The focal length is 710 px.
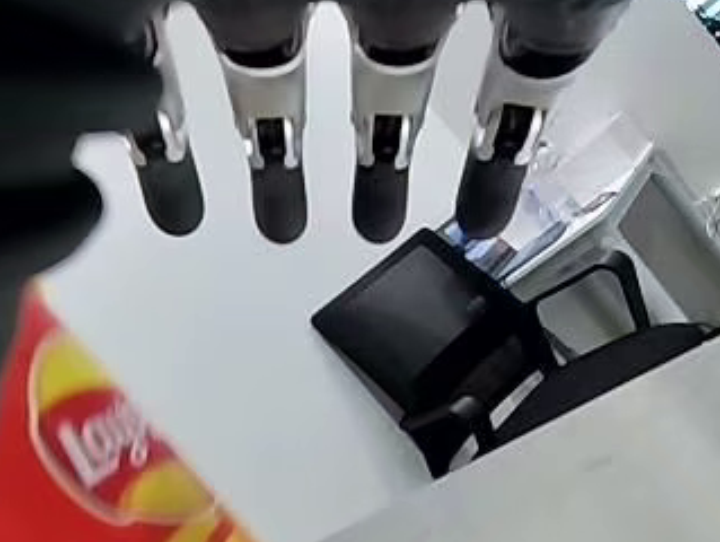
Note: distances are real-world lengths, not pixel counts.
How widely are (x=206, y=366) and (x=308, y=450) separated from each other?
0.191 m

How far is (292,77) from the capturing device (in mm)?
152

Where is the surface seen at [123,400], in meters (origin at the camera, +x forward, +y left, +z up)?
(0.140, 0.048, -0.026)

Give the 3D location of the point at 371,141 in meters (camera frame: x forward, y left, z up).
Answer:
(0.173, -0.002, 0.030)

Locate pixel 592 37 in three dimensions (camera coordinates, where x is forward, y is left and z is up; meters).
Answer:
(0.122, -0.037, 0.037)

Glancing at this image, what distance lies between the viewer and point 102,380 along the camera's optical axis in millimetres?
139

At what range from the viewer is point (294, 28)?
5.40 inches

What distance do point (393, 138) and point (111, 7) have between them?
0.122 meters

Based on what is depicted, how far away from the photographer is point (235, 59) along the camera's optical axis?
0.145m

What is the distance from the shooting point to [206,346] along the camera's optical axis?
99.1 centimetres

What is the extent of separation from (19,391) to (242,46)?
0.250ft

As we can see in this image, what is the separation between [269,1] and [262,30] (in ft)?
0.121

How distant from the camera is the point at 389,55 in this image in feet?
0.475

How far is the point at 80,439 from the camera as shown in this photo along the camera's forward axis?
13.0 cm

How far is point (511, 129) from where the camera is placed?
0.158 m

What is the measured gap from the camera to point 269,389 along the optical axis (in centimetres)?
101.9
